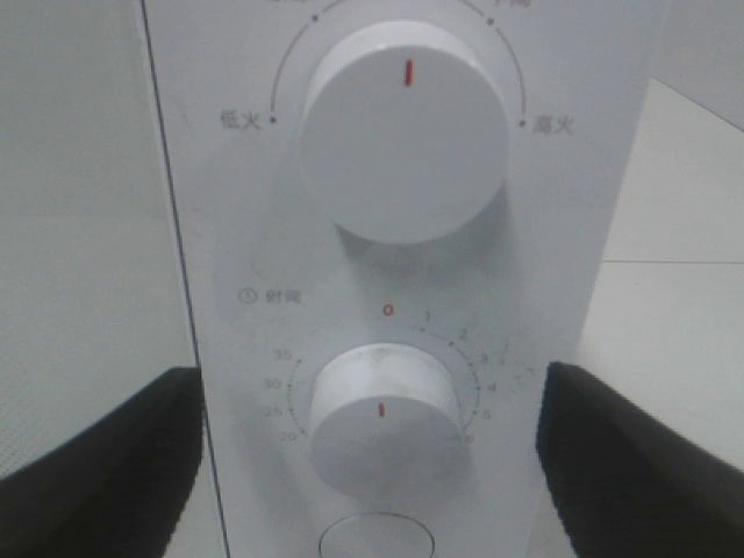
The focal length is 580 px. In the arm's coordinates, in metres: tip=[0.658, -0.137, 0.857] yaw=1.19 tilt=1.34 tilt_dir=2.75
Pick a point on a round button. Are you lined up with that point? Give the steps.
Round button: at (374, 541)
Going straight down, the gripper lands at: (368, 470)
Error right in the image ≈ 0.005 m
Error up in the image ≈ 0.017 m, after correcting for the viewing angle (in raw pixels, the point is below the landing spot)
Image right, in the arm's axes = (cos(yaw), sin(yaw)) = (cos(1.19), sin(1.19)) = (0.372, 0.928)
Image up, in the arm's axes = (-sin(yaw), cos(yaw)) = (-0.928, 0.372)
Move = error right × image right + error up × image up = 0.005 × (0.372, 0.928) + 0.017 × (-0.928, 0.372) = (-0.014, 0.011) m
Target = tip + move = (0.658, -0.137) + (-0.014, 0.011) = (0.644, -0.126) m
Distance to move = √((-0.014)² + 0.011²) = 0.018 m
Lined up (within 0.02 m)? 0.018 < 0.02, so yes
